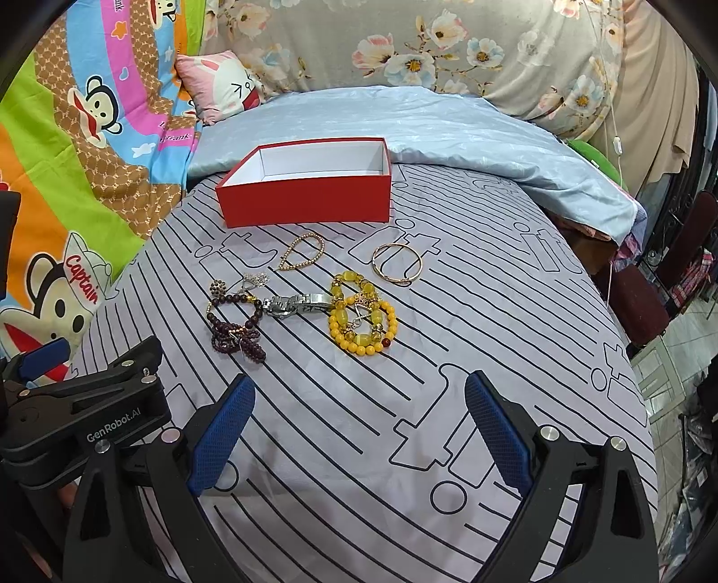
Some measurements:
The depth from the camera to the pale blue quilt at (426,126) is 60.0 cm.
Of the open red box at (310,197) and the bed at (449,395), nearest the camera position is the bed.
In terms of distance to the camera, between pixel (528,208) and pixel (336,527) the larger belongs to pixel (528,208).
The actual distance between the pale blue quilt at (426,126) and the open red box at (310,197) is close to 49.0 cm.
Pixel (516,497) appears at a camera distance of 13.9 cm.
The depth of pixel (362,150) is 43.3 cm.
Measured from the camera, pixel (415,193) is 39.9 cm away.
